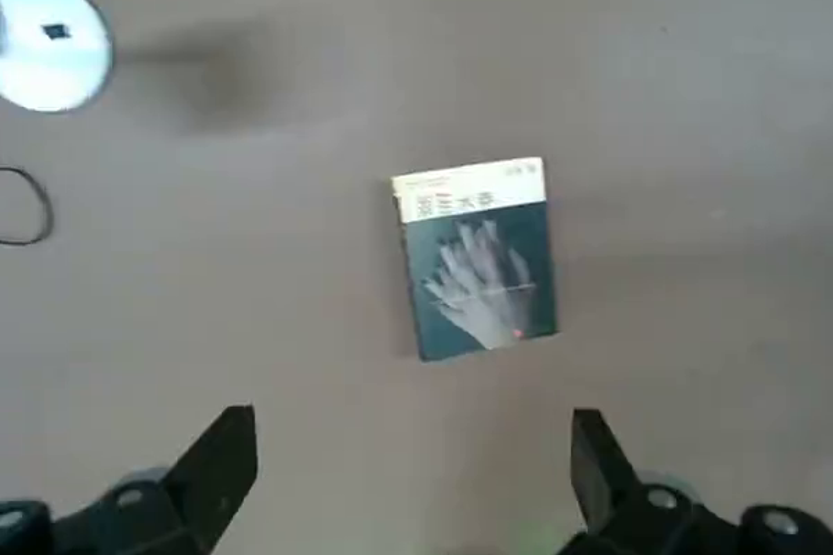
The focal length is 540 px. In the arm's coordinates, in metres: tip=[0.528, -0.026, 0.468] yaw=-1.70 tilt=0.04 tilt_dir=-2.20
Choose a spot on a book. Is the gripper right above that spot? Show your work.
Book: pixel (473, 219)
Where the gripper would land: (432, 231)
Offset right in the picture ~ 0.046 m
Offset up in the picture ~ 0.011 m
Picture right, in the arm's axes = (cos(yaw), sin(yaw)) = (cos(-1.70), sin(-1.70)) = (-0.129, -0.992)
Picture up, in the arm's axes = (-sin(yaw), cos(yaw)) = (0.992, -0.129)
Move = offset right * picture right + offset up * picture up = 0.046 * (-0.129, -0.992) + 0.011 * (0.992, -0.129) = (0.005, -0.047) m
Target = tip + move = (0.528, -0.026) + (0.005, -0.047) = (0.533, -0.073) m
Distance to move = sqrt(0.005**2 + (-0.047)**2) = 0.047 m
Lined up (within 0.02 m)? 0.047 >= 0.02, so no
